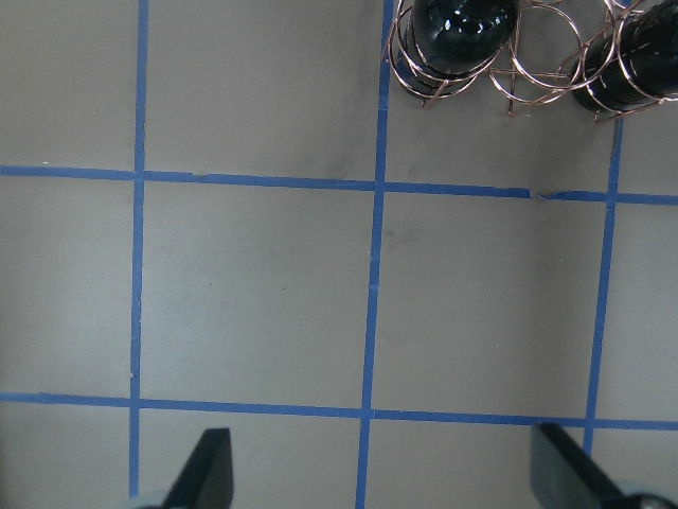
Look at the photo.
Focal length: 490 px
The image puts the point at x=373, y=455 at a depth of 52.3 cm.
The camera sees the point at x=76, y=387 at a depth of 51.7 cm.
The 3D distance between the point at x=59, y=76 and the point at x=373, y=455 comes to 50.5 cm.
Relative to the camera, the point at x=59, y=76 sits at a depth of 48.8 cm.
